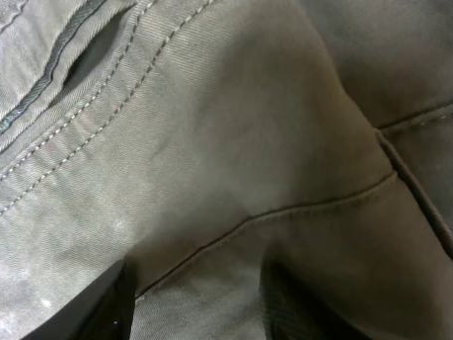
fingertips to the grey cloth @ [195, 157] under 2 centimeters? Reply YES or NO.
NO.
